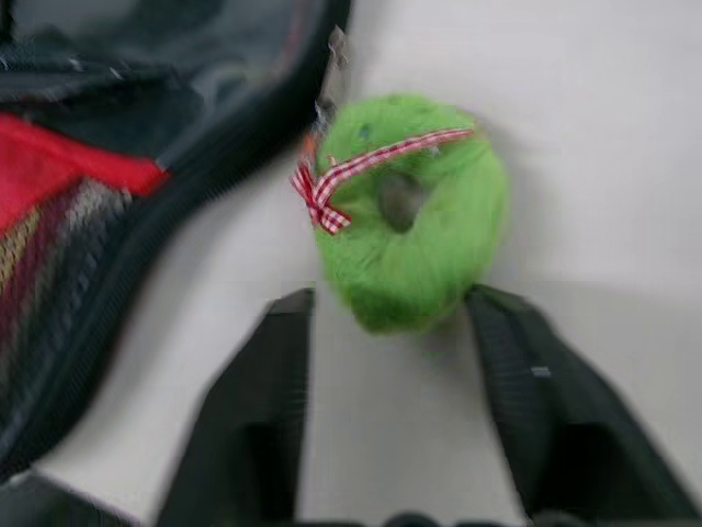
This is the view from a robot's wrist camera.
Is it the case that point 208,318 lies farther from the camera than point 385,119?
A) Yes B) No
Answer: A) Yes
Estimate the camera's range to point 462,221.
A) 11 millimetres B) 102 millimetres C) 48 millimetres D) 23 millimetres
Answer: B) 102 millimetres
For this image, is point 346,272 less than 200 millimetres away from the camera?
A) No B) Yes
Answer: B) Yes
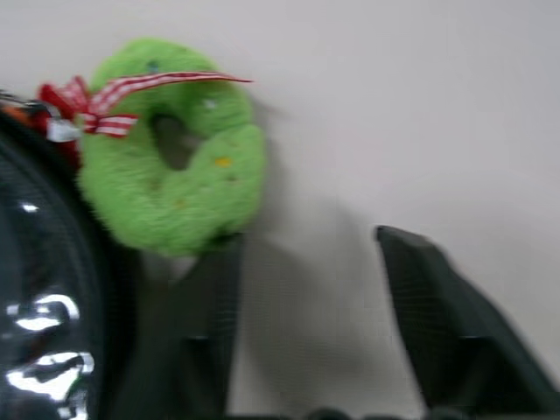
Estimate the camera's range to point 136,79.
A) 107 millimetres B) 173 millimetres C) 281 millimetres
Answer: A) 107 millimetres
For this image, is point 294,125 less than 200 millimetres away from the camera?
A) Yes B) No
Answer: A) Yes
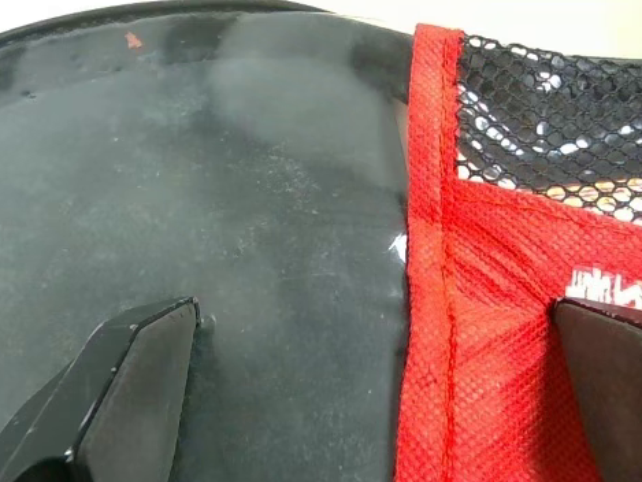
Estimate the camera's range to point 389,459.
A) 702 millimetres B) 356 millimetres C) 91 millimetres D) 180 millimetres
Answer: C) 91 millimetres
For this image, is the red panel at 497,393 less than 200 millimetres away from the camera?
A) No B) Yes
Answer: B) Yes
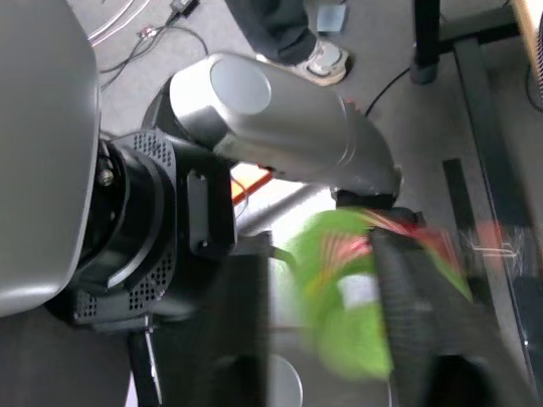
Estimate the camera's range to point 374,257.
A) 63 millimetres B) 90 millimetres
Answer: B) 90 millimetres
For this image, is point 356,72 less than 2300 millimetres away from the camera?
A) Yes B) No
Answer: A) Yes
